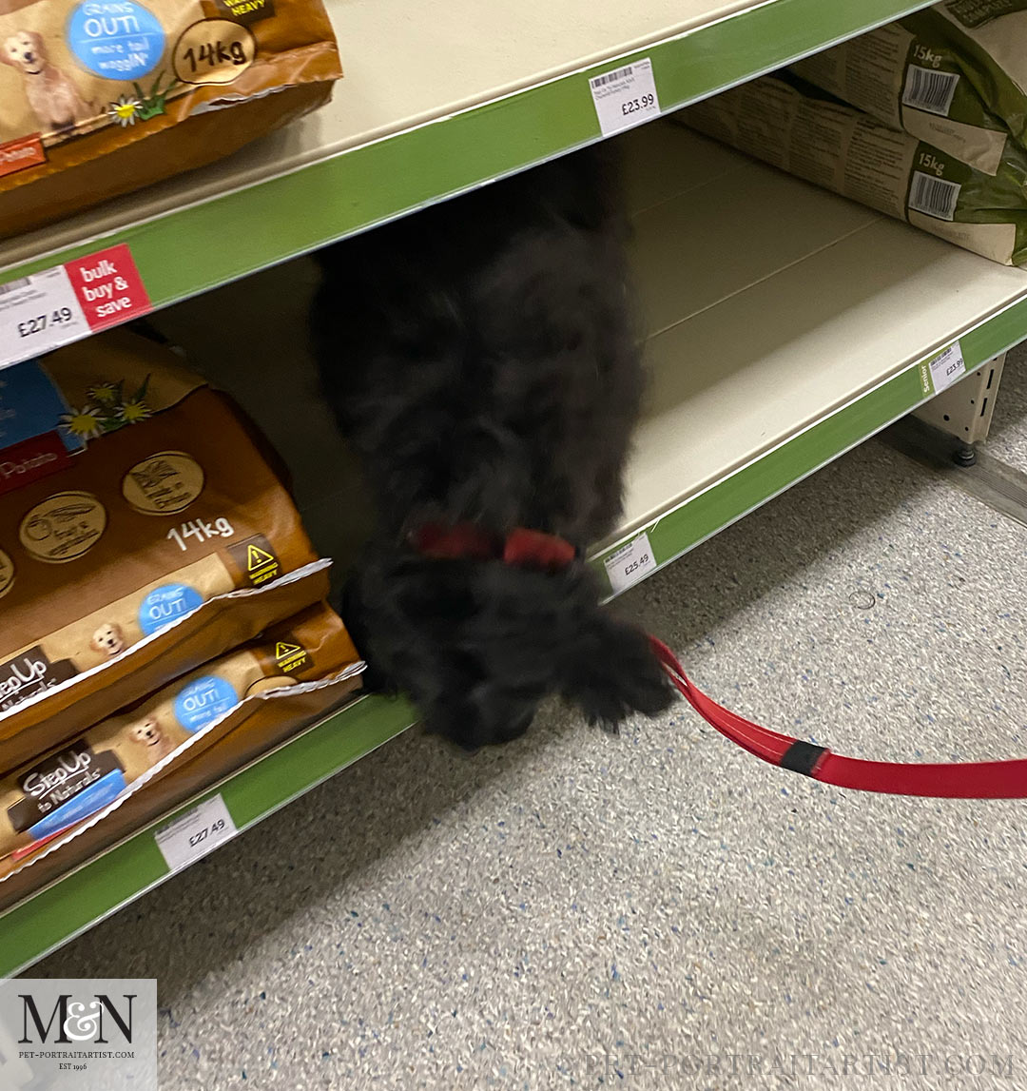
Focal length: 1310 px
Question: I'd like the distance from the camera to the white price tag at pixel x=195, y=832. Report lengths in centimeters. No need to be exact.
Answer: about 107 centimeters

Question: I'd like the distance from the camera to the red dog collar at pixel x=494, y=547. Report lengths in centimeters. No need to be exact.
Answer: about 102 centimeters

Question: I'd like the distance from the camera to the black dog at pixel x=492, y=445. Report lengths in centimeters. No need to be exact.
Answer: about 98 centimeters

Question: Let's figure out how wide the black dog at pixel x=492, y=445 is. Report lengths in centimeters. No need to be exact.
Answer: about 21 centimeters

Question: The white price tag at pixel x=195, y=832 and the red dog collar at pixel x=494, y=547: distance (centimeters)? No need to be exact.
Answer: about 34 centimeters

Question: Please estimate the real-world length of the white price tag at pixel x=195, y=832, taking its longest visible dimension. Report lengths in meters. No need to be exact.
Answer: about 0.06 meters

